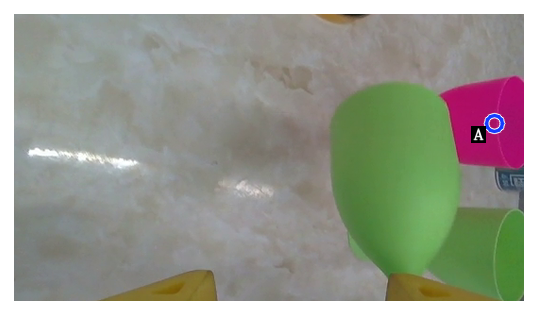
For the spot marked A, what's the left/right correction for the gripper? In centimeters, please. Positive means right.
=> 15.9
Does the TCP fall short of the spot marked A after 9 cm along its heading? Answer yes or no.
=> Yes.
